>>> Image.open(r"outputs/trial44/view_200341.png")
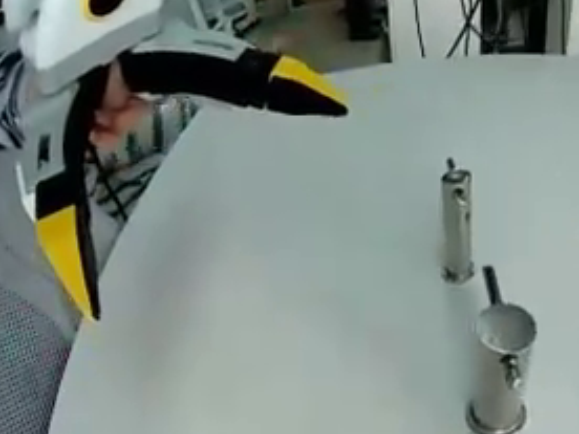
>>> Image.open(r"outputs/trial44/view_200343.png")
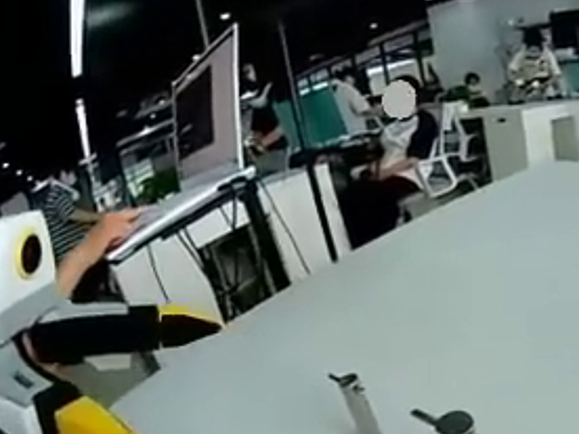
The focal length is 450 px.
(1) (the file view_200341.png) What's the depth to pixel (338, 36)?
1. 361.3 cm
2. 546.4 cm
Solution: 1. 361.3 cm
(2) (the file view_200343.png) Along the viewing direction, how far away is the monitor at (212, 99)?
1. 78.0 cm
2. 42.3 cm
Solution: 1. 78.0 cm
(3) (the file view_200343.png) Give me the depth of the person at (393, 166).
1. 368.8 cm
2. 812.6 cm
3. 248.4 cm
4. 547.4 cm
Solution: 3. 248.4 cm
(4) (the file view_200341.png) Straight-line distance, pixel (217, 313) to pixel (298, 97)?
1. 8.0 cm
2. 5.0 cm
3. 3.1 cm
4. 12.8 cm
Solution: 4. 12.8 cm
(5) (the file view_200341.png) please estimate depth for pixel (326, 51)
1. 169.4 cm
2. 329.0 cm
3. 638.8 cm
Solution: 2. 329.0 cm
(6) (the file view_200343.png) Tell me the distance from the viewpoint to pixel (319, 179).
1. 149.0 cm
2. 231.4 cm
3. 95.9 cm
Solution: 2. 231.4 cm
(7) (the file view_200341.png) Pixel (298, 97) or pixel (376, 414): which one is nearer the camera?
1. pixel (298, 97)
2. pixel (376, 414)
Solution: 2. pixel (376, 414)
